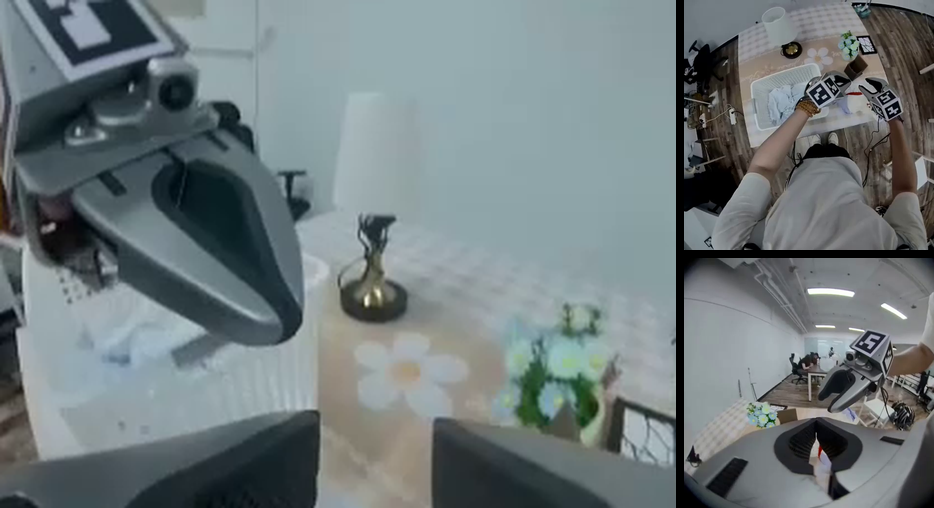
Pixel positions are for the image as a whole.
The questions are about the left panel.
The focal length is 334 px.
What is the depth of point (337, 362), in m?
0.50
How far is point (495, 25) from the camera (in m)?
1.34
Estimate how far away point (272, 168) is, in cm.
251.8
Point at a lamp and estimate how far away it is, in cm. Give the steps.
Location: (372, 159)
Opposite edges: (338, 208), (415, 208)
Size in pixels = 415 - 338 = 77 px
True size ~ 11.9 cm
Depth = focal length * true size / size in pixels = 334 * 11.9 / 77 = 51.6 cm
